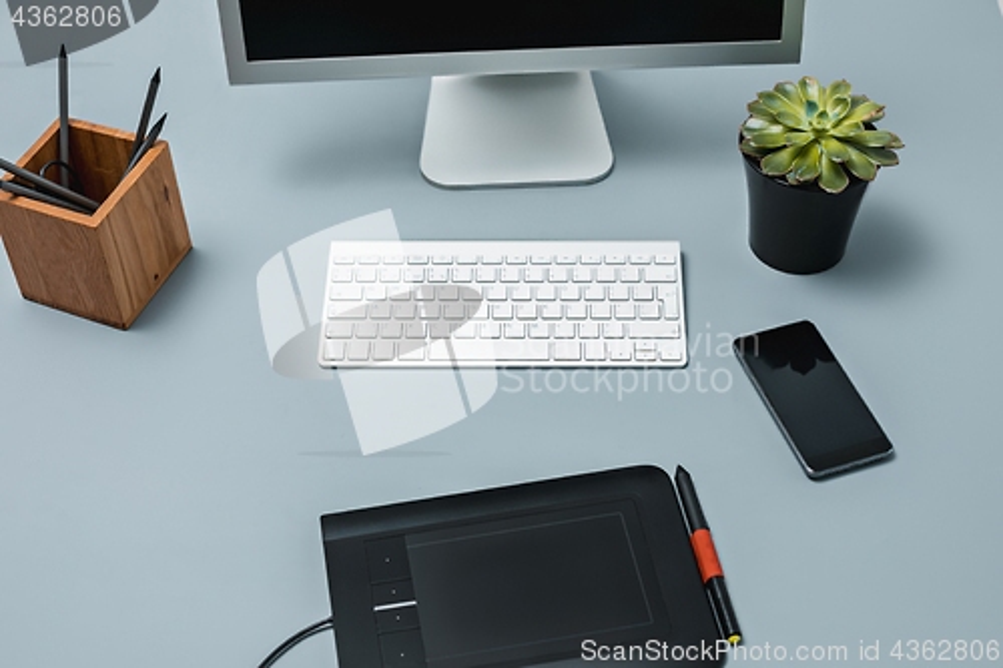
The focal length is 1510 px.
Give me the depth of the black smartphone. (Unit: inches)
44.6 inches
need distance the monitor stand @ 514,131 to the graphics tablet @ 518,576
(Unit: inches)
17.5 inches
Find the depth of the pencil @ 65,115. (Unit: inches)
47.0 inches
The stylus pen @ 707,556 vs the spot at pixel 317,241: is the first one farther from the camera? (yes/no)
no
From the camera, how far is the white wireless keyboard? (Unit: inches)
47.1 inches
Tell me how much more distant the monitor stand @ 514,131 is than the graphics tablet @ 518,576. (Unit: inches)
11.1 inches
